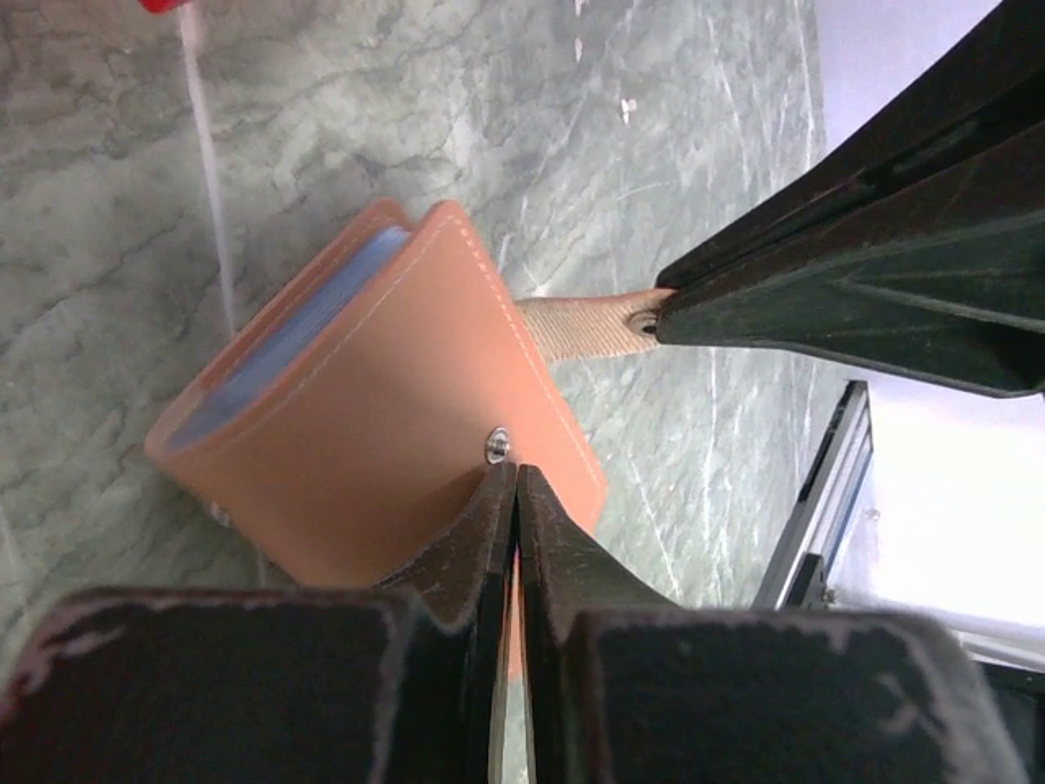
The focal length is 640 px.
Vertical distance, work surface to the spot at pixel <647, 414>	0 mm.
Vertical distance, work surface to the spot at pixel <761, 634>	111 mm.
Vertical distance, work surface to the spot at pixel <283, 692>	92 mm.
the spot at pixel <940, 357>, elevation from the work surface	105 mm.
